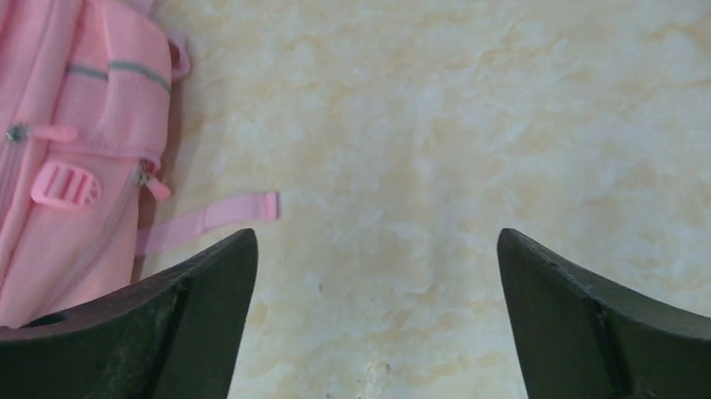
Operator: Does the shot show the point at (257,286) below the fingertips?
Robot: yes
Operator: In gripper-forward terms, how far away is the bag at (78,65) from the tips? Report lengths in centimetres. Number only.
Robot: 22.7
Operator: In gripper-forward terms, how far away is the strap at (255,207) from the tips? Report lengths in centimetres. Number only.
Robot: 14.8
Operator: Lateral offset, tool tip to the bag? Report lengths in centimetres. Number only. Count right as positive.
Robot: -26.3
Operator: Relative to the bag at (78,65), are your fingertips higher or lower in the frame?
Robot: lower
